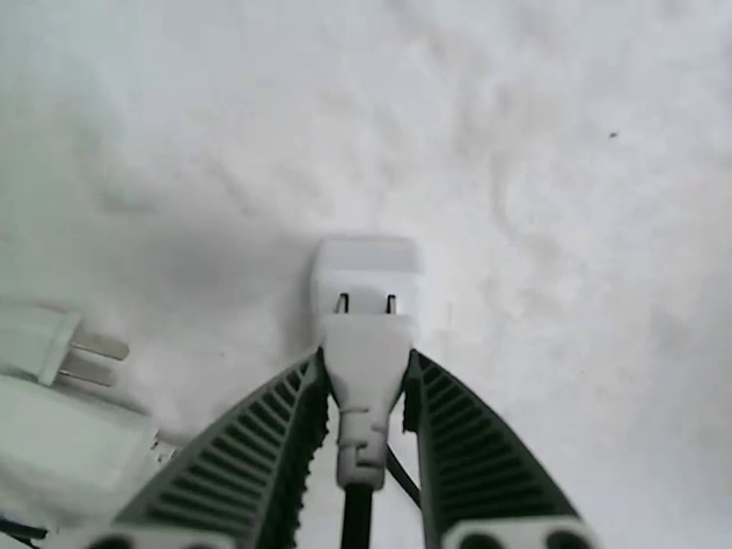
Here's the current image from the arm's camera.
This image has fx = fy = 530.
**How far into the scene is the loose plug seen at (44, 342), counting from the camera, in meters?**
About 0.140 meters from the camera.

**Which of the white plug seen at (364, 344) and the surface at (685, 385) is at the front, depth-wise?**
The white plug seen at (364, 344) is the nearer one.

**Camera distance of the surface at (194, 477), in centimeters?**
That's 8.7 centimeters.

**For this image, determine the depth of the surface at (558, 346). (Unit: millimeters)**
Roughly 161 millimeters.

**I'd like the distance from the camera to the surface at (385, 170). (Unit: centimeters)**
The camera is 14.2 centimeters from the surface at (385, 170).

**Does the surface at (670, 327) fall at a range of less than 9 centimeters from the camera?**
no

